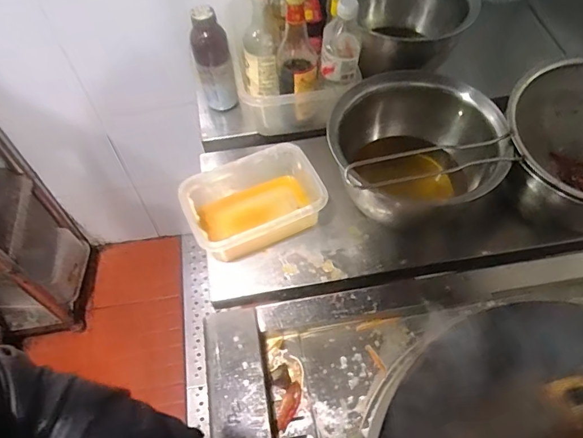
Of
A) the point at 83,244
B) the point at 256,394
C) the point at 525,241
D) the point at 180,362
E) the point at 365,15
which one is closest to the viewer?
the point at 256,394

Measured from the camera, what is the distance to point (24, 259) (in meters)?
1.472

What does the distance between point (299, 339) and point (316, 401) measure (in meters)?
0.099

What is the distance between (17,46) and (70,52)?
0.339 feet

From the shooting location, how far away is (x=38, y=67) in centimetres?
110.3

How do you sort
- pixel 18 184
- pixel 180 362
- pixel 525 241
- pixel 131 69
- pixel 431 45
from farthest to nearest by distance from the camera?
1. pixel 180 362
2. pixel 18 184
3. pixel 131 69
4. pixel 431 45
5. pixel 525 241

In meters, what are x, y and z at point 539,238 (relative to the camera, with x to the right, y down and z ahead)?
(0.429, 0.035, 0.754)

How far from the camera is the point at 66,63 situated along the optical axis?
3.615ft

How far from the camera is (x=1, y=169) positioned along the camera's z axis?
1286 mm

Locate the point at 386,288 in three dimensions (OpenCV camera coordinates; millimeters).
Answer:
(149, 109, 682)

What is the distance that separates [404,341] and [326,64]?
474 millimetres

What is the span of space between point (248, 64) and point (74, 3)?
1.392ft

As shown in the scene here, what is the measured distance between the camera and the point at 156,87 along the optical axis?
3.876 ft

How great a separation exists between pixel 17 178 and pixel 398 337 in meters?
1.141

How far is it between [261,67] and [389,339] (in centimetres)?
51.5

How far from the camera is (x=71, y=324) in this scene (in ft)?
4.741

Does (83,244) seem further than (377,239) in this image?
Yes

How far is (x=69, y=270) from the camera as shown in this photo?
4.931ft

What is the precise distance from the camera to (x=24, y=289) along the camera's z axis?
51.37 inches

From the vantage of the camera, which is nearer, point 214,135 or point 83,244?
point 214,135

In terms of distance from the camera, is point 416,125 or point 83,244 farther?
point 83,244

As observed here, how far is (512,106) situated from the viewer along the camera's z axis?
67.0cm

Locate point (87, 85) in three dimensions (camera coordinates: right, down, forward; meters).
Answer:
(-0.504, -0.327, 1.174)
